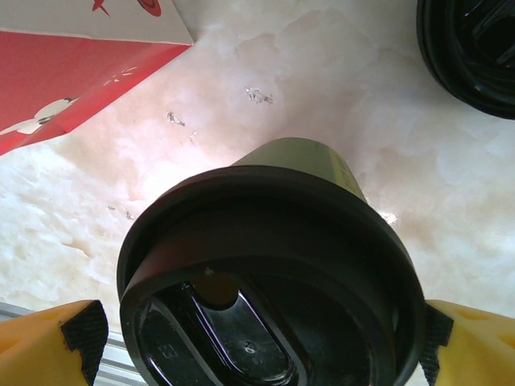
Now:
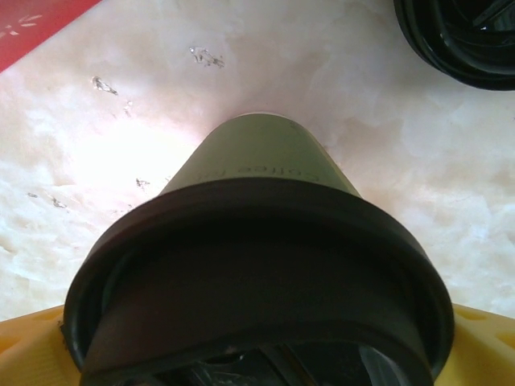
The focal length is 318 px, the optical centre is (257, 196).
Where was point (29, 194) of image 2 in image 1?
[109, 206]
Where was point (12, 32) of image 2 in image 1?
[115, 80]
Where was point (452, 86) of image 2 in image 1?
[486, 118]
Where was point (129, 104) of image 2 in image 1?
[194, 134]
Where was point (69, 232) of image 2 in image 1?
hidden
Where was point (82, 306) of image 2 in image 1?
on the gripper
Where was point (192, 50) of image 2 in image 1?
[247, 90]
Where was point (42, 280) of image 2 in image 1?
[109, 283]
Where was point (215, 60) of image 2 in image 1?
[265, 98]
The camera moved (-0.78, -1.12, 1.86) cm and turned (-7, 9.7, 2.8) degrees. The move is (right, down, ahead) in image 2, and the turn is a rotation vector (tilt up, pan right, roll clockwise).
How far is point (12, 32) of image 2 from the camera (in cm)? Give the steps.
Same point in image 1: (115, 80)
Lens distortion: small
With the camera's turn undone = (115, 80) rotated by (7, -9.7, -2.8) degrees = (26, 28)
Parallax in x = 26 - 12 = 14 px
Pixels from centre = 26 - 257 = -231 px
Depth = (focal length * move right - pixels from centre * move ahead) / parallax = (318 * (-0.78) - (-231) * 1.86) / 14 = (-248.04 - (-429.66)) / 14 = 181.62 / 14 = 13.0 cm
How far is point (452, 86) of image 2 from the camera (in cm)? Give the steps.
Same point in image 1: (486, 118)
Lens distortion: small
With the camera's turn undone = (486, 118) rotated by (7, -9.7, -2.8) degrees = (415, 76)
Parallax in x = 415 - 452 = -37 px
Pixels from centre = 415 - 257 = 158 px
Depth = (focal length * move right - pixels from centre * move ahead) / parallax = (318 * (-0.78) - 158 * 1.86) / (-37) = (-248.04 - 293.88) / (-37) = -541.92 / (-37) = 14.6 cm
